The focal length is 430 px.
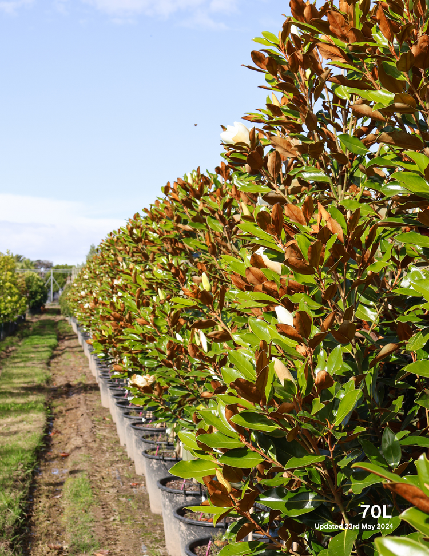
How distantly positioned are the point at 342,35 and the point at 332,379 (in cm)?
101

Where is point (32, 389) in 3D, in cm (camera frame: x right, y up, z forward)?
(-393, -241, 927)

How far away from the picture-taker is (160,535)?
389 cm

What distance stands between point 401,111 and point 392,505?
104 cm

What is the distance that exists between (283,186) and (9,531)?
3.80 m

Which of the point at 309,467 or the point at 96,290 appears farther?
the point at 96,290

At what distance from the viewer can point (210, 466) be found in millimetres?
1185

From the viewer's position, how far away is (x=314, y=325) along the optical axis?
130cm

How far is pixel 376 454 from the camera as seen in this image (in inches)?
41.8

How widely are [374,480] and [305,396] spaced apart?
0.81 feet

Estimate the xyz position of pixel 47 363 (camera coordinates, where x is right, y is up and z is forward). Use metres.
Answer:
(-4.97, -2.54, 12.75)

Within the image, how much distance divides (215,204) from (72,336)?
19757mm

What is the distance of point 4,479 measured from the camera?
4.68 meters

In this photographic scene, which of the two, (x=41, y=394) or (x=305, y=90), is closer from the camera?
(x=305, y=90)

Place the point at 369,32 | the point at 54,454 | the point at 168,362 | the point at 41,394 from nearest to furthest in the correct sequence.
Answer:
1. the point at 369,32
2. the point at 168,362
3. the point at 54,454
4. the point at 41,394

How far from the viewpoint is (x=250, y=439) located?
120 cm

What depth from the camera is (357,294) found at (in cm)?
131

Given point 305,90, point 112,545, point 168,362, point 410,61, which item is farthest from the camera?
point 112,545

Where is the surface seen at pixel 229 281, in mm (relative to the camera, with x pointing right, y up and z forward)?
(80, -17, 2369)

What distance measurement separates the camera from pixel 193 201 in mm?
2957

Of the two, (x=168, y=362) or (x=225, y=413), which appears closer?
(x=225, y=413)

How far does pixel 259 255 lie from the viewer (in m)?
1.39

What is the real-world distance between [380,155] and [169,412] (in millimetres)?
2108
